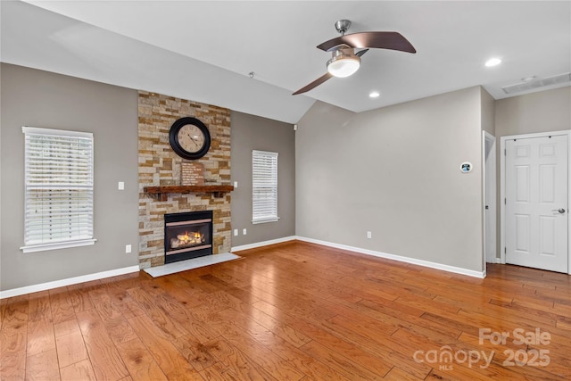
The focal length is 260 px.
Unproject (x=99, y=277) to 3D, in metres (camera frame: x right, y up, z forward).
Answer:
(-2.76, -1.30, 3.93)

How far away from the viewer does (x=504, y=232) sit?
4586mm

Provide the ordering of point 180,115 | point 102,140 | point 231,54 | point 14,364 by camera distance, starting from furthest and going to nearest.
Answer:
point 180,115, point 102,140, point 231,54, point 14,364

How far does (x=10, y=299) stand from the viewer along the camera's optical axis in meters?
3.25

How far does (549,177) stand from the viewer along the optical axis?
417 cm

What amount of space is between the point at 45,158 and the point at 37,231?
97 cm

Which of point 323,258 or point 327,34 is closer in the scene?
point 327,34

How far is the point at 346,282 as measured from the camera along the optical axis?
382cm

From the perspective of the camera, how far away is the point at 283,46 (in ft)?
9.16

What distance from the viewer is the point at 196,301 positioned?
10.6ft

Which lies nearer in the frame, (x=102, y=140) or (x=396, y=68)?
(x=396, y=68)

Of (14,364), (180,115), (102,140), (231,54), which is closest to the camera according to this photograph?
(14,364)

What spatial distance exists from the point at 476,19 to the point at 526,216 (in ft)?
11.9

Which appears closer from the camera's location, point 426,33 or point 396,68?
point 426,33

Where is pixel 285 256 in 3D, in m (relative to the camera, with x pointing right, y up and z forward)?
(0.01, -1.30, 5.20)

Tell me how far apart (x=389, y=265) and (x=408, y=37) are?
11.4 feet

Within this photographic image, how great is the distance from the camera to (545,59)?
3129mm

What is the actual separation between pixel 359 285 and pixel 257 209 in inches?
118

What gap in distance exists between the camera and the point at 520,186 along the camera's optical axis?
14.5ft

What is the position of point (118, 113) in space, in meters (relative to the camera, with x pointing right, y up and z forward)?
(-2.59, 1.19, 4.09)

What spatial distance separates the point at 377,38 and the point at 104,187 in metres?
4.09

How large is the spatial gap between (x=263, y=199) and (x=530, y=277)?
15.8 feet

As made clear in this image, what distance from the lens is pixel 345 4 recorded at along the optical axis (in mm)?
2113
